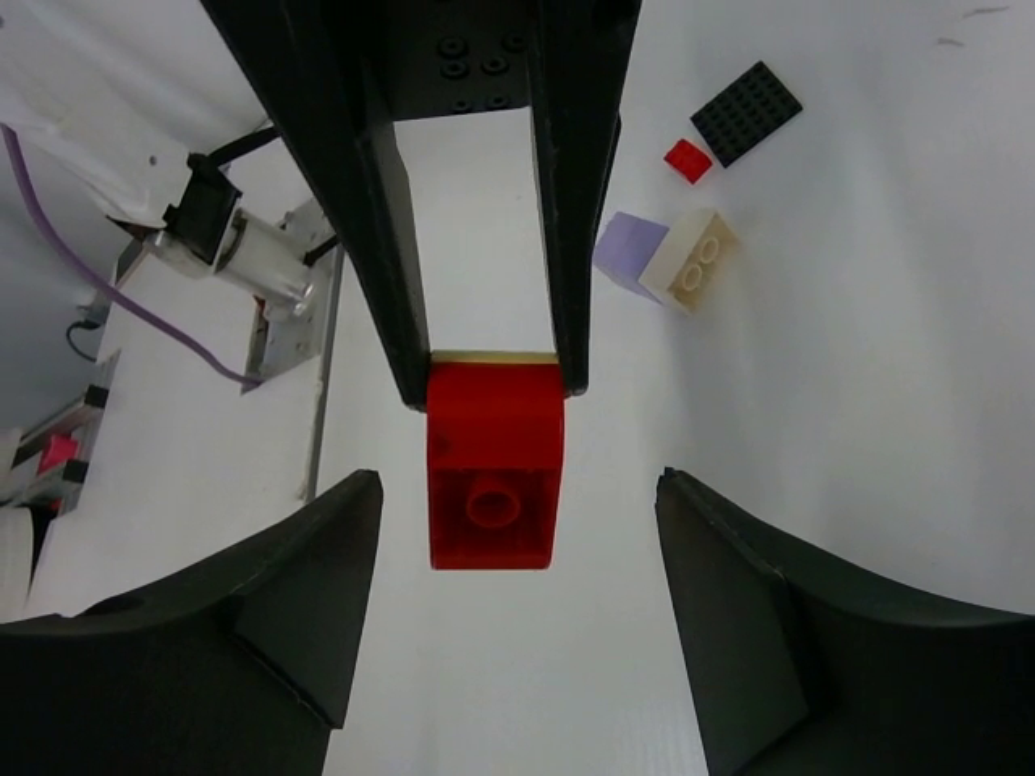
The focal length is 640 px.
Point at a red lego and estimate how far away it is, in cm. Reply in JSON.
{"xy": [494, 413], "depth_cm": 14.5}
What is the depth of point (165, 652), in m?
0.060
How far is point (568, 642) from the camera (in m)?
0.316
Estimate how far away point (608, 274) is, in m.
0.360
